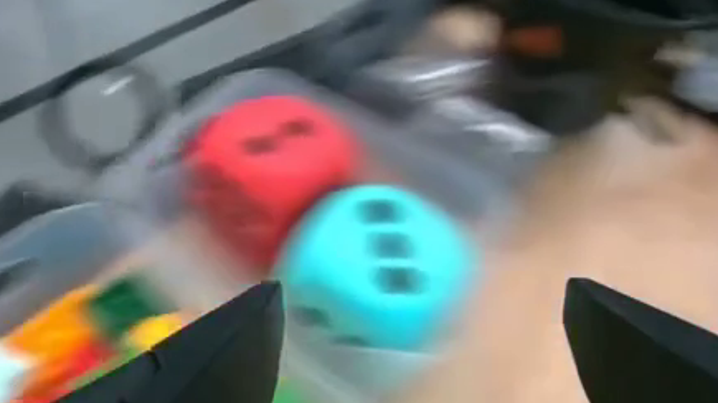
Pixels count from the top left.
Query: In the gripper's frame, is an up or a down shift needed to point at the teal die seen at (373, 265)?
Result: down
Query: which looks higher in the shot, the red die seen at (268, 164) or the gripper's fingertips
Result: the red die seen at (268, 164)
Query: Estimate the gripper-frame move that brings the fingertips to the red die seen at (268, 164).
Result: 67 millimeters left; 24 millimeters down; 185 millimeters forward
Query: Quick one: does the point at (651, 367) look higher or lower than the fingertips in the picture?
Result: lower
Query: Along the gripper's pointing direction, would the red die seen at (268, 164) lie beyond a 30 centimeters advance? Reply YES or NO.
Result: NO
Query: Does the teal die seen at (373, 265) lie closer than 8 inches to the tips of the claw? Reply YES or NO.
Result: YES
